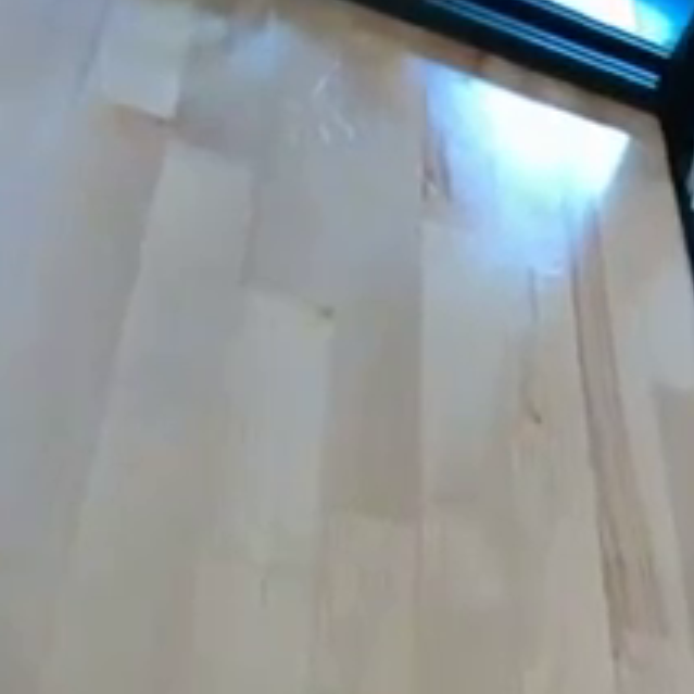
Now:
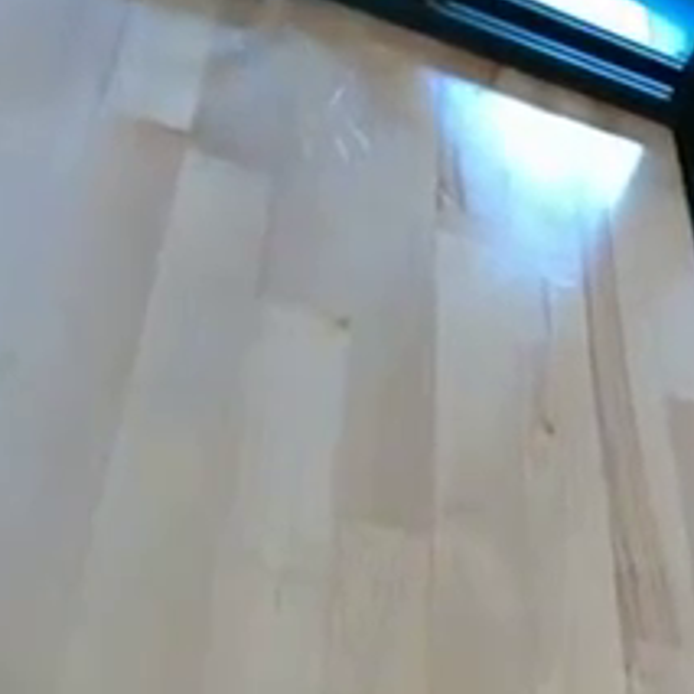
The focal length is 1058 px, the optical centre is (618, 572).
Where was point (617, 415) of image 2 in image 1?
[604, 405]
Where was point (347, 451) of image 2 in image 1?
[332, 442]
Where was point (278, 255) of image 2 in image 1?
[262, 245]
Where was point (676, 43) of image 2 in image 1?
[662, 32]
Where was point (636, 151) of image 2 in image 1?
[623, 140]
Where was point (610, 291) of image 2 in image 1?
[598, 281]
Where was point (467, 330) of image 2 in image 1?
[453, 320]
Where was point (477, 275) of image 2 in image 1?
[463, 265]
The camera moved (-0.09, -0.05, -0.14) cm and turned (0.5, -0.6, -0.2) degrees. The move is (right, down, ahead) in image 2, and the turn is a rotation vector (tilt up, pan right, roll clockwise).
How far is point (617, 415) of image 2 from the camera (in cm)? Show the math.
In image 1: (604, 405)
Lens distortion: small
Without the rotation = (604, 405) rotated by (-0.5, 0.6, 0.2) degrees = (616, 414)
Parallax in x = 616 - 617 = -1 px, too small to triangulate
Depth by eye ≈ 60.7 cm
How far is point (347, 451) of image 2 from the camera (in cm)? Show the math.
In image 1: (332, 442)
Lens distortion: small
Without the rotation = (332, 442) rotated by (-0.5, 0.6, 0.2) degrees = (345, 451)
Parallax in x = 345 - 347 = -2 px, too small to triangulate
Depth by eye ≈ 50.5 cm
